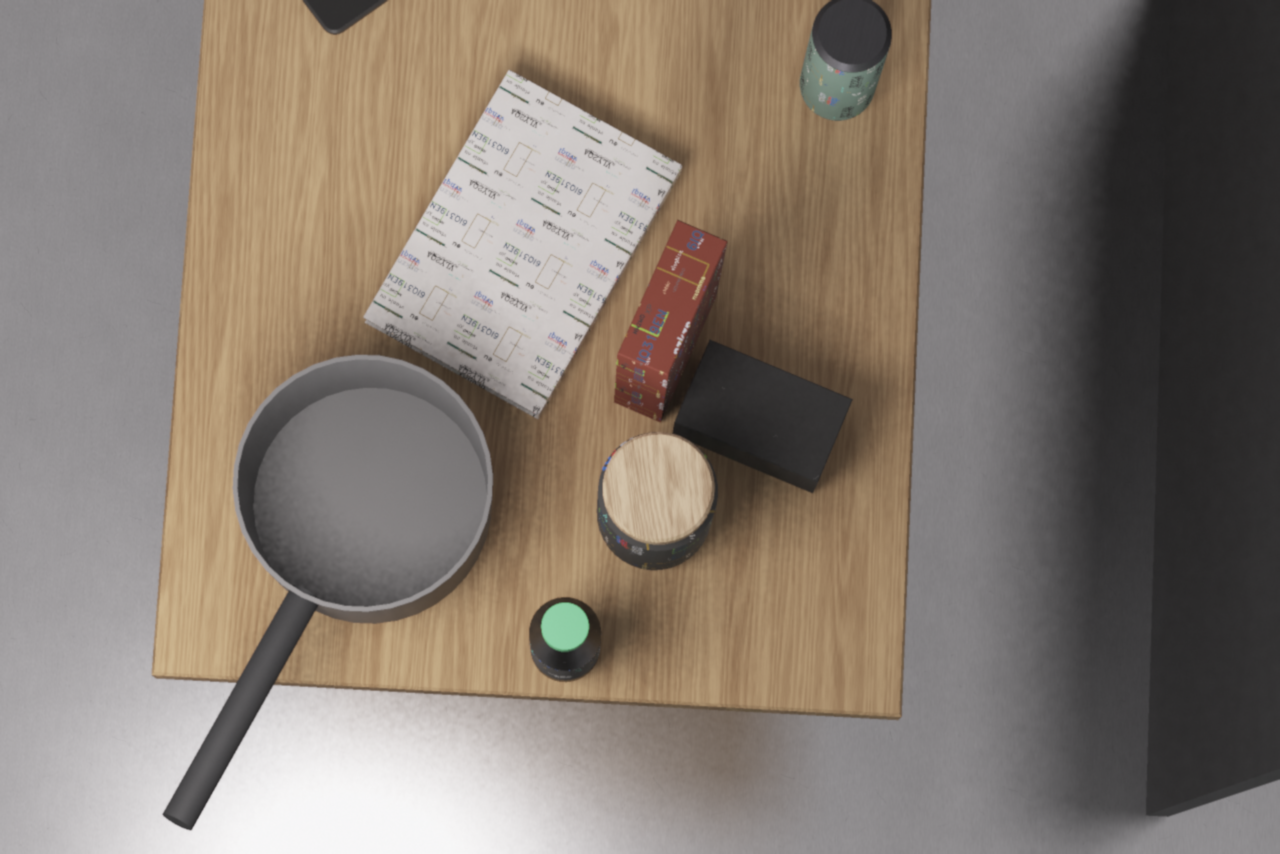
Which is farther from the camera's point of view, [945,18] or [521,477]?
[945,18]

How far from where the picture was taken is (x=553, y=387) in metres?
2.368

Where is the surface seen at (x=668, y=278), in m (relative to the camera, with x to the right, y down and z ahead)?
(0.018, -0.095, 2.217)

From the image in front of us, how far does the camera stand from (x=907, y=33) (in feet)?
7.982

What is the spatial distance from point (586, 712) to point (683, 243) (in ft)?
3.028

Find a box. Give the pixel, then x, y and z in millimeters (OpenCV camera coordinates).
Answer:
[761, 416], at (81, -7, 2333)

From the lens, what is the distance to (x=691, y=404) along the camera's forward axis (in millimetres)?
2334

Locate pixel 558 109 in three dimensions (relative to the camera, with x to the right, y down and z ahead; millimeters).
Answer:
(-56, -219, 2399)

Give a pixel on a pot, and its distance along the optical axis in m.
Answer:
(347, 519), 2.363 m

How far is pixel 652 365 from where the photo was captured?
2.208 metres

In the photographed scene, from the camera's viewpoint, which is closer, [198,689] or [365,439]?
[365,439]

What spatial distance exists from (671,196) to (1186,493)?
724 mm

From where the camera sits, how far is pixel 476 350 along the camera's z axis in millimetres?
2370

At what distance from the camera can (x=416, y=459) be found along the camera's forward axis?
2371 millimetres

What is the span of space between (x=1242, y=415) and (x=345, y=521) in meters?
0.755

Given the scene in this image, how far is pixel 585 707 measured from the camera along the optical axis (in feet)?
10.056

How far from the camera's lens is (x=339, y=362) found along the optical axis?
90.20 inches

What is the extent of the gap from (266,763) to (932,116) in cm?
83.5
